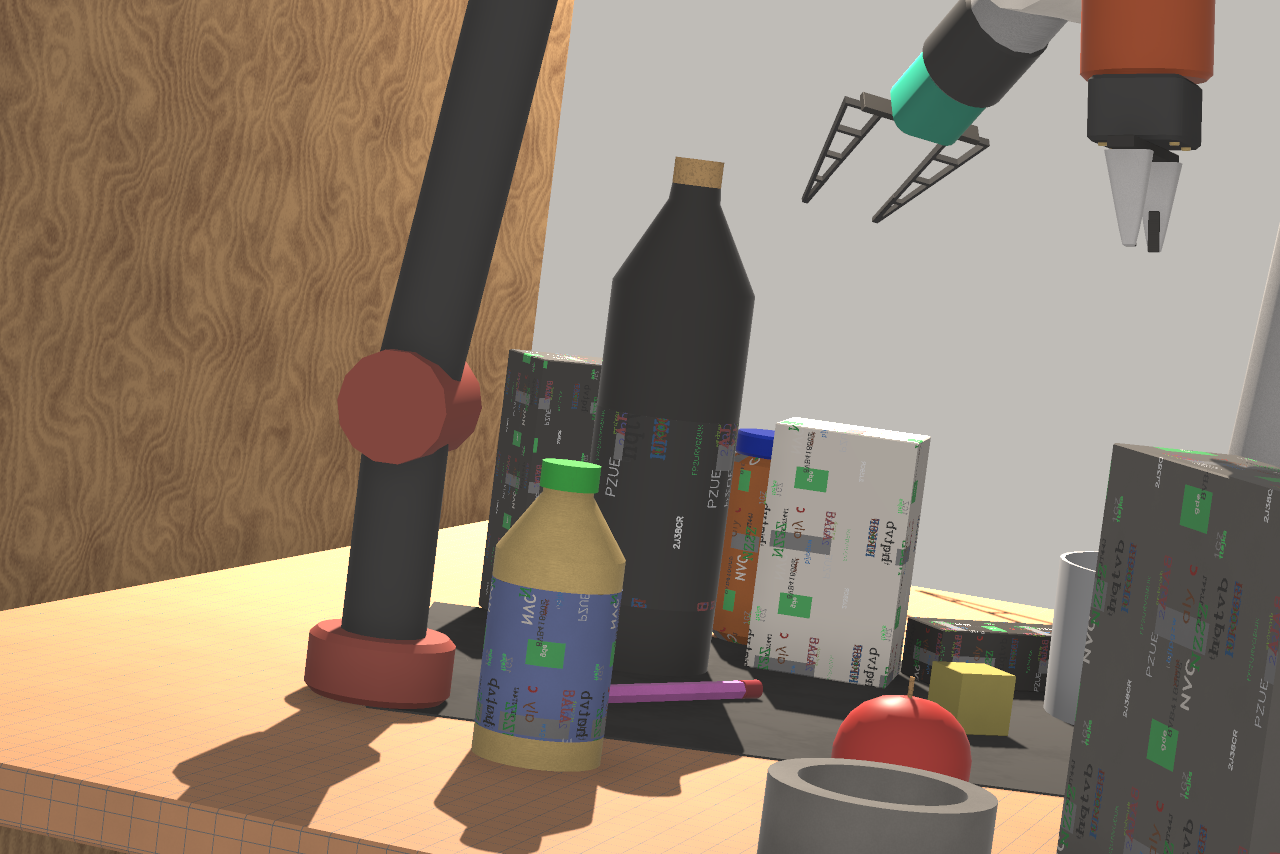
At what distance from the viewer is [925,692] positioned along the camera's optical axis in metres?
1.876

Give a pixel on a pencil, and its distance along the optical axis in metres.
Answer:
(685, 691), 1.734 metres

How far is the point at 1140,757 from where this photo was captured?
4.366 feet

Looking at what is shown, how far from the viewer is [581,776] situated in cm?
150.0

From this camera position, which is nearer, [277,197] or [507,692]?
[507,692]

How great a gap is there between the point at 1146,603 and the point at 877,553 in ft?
1.746

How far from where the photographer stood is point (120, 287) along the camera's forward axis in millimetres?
1838

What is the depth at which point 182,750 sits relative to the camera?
1.444 m

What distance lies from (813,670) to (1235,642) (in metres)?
0.642

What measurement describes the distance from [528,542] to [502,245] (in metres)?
0.930

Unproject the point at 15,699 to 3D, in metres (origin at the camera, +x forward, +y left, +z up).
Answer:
(1.514, 0.314, -0.137)

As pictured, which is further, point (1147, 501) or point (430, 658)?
point (430, 658)

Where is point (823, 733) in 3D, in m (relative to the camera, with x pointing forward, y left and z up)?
(1.693, -0.103, -0.173)

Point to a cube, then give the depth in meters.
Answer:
[974, 695], 1.745 meters

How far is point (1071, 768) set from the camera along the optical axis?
4.588ft

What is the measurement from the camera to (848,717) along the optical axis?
4.835ft

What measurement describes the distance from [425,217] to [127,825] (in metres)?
0.401

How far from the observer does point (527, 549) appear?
1.499m
